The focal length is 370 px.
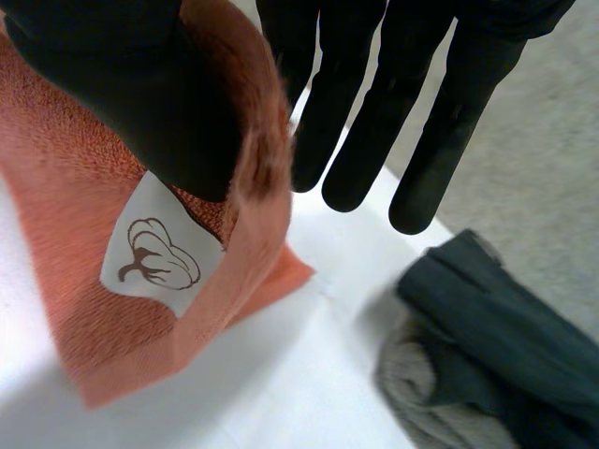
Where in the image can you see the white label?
[154, 253]

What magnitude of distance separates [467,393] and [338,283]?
0.140 m

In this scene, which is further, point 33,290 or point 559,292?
point 559,292

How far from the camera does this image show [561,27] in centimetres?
47.7

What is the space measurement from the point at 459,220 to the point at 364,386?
0.426 metres

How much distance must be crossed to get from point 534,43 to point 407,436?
519mm

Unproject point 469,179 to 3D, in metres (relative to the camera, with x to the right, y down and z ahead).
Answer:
(0.283, -0.069, 0.600)

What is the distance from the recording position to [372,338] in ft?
1.103

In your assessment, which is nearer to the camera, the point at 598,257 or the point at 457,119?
the point at 457,119

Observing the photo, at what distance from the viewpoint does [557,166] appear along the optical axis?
1.743 feet

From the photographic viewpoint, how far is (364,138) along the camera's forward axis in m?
0.132

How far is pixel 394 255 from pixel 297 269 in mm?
162

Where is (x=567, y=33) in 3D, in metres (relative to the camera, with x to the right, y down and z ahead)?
(0.352, -0.244, 0.474)

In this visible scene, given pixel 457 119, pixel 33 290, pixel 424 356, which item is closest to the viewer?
pixel 457 119

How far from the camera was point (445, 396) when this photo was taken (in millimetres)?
265

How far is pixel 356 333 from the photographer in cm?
32.8

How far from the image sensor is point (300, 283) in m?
0.326

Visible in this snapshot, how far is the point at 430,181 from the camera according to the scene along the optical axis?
123 mm
